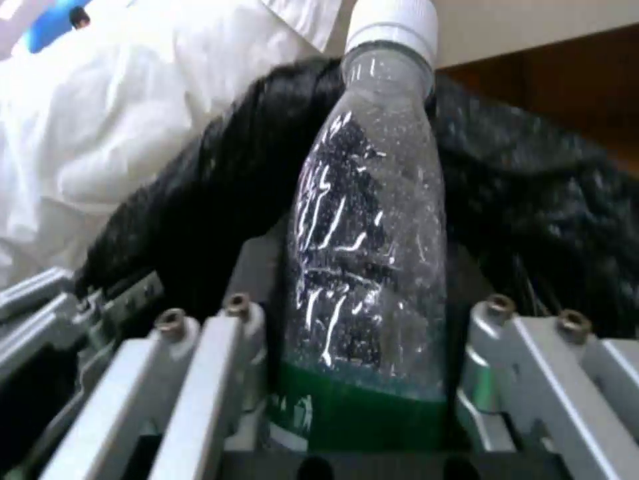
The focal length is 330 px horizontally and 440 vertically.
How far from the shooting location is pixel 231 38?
50.3cm

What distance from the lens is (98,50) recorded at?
454mm

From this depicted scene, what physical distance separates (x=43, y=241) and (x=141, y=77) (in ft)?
0.68

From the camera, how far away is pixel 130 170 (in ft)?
1.52

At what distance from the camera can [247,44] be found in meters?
0.52

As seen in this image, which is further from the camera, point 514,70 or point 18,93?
point 514,70

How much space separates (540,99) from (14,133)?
102.7cm

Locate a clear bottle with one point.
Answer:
[367,219]

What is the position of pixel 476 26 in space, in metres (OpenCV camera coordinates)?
(0.266, -0.275, 0.546)

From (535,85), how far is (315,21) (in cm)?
62.1

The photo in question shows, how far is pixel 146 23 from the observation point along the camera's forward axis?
1.462 feet

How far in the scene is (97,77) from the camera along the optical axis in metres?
0.44

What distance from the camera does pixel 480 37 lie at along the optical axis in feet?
1.80

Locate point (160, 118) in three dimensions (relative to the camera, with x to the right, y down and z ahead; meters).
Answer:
(-0.235, -0.137, 0.476)

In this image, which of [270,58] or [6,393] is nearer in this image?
[6,393]

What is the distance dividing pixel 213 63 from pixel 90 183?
0.22 meters

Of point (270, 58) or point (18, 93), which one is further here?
point (270, 58)

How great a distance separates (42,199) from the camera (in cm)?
40.5
